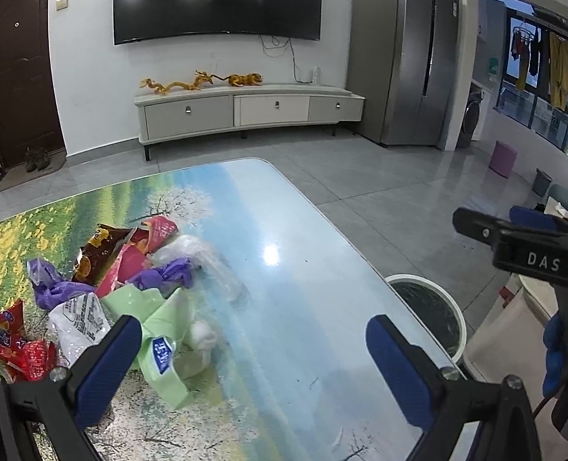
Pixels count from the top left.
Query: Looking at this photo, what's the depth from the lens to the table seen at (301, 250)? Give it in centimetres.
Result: 31.5
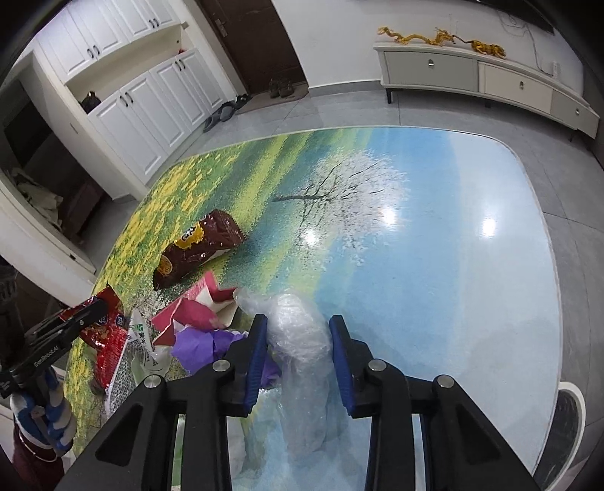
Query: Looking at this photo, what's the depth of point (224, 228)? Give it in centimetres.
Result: 18.8
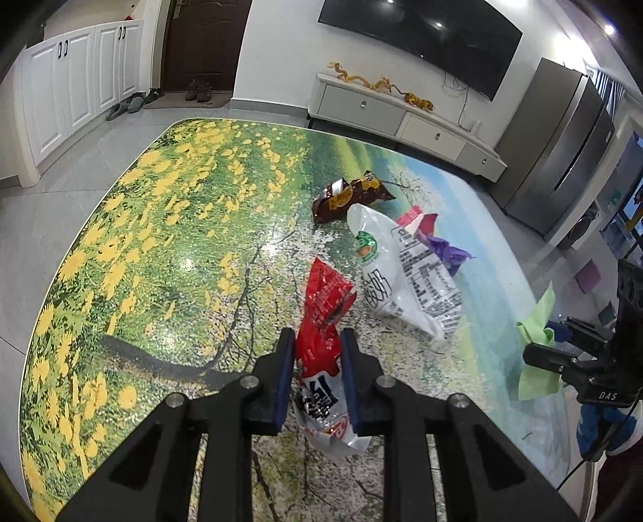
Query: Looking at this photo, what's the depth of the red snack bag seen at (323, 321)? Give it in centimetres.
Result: 10.9
